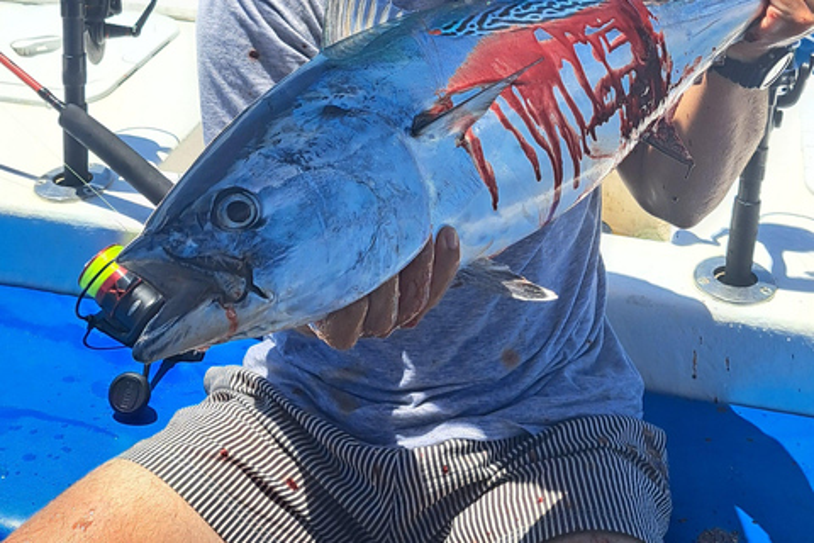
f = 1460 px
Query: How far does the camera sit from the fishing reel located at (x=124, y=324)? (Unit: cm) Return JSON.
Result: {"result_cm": 123.3}
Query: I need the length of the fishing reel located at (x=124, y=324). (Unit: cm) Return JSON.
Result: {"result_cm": 14.0}
